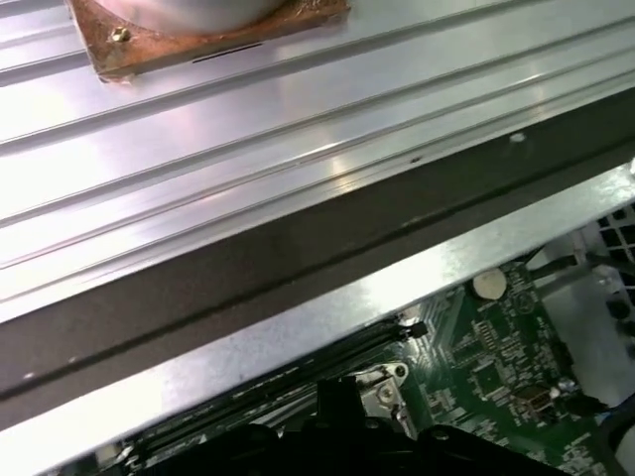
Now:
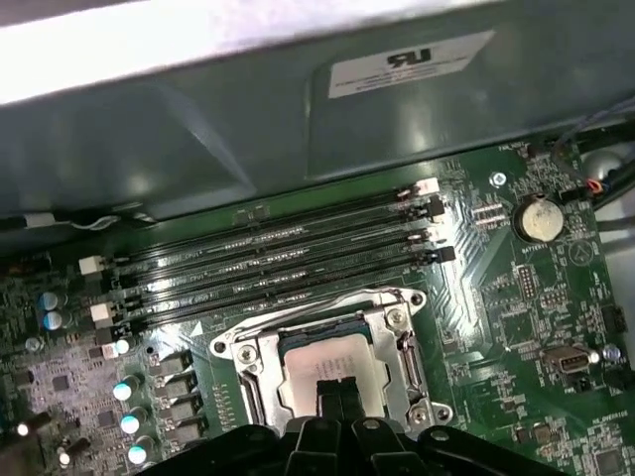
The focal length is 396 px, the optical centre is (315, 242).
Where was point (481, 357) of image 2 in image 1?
[464, 411]
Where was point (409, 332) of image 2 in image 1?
[400, 404]
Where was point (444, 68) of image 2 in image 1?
moved
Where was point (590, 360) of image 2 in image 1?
[552, 395]
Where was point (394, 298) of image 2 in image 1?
[381, 375]
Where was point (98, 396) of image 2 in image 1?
out of view
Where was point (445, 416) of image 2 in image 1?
hidden
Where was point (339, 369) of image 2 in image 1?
hidden
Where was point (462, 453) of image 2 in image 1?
on the gripper
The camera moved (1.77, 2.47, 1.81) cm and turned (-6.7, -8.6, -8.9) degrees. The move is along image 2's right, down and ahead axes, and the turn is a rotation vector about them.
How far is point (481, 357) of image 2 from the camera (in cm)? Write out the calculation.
Match in image 1: (464, 411)
Lens distortion: small
Without the rotation = (464, 411) rotated by (6.7, 8.6, 8.9) degrees = (501, 393)
Parallax in y = 393 − 357 = 36 px
Pixels from centre = 393 − 242 = 151 px
Depth = (focal length × move down − pixels from centre × move ahead) / parallax = (396 × 2.47 − 151 × 1.81) / 36 = (978.12 − 273.31) / 36 = 704.81 / 36 = 19.6 cm
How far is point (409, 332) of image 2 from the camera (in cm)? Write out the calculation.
Match in image 1: (400, 404)
Lens distortion: small
Without the rotation = (400, 404) rotated by (6.7, 8.6, 8.9) degrees = (436, 373)
Parallax in y = 373 − 332 = 41 px
Pixels from centre = 373 − 242 = 131 px
Depth = (focal length × move down − pixels from centre × move ahead) / parallax = (396 × 2.47 − 131 × 1.81) / 41 = (978.12 − 237.11) / 41 = 741.01 / 41 = 18.1 cm
